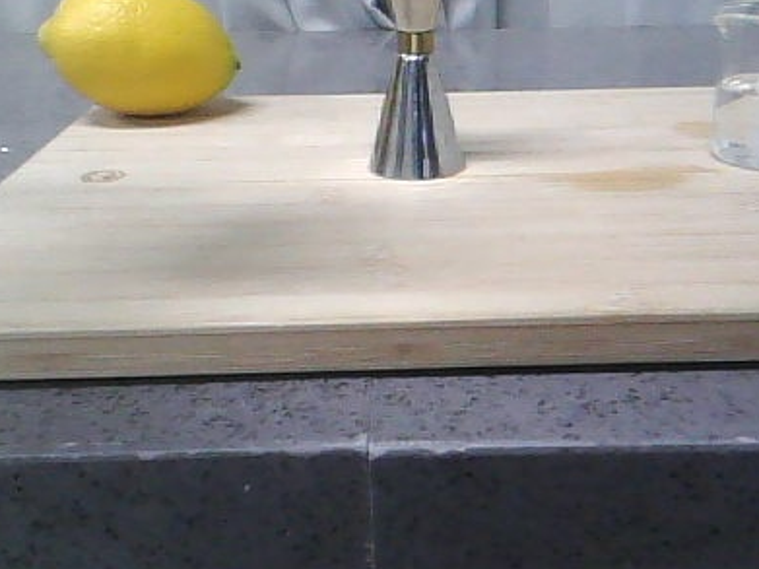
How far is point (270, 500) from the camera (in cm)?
24.9
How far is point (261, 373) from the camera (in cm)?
27.0
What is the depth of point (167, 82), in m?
0.444
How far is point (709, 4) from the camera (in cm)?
81.5
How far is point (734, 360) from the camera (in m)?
0.273
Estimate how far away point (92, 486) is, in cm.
24.6
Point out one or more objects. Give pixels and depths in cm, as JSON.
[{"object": "yellow lemon", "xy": [134, 47], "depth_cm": 43.7}]
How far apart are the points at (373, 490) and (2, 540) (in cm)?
9.9
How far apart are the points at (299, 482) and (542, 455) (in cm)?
6.3
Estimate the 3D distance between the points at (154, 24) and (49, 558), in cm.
27.0
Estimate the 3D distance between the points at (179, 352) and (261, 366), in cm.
2.3
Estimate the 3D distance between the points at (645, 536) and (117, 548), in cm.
14.0
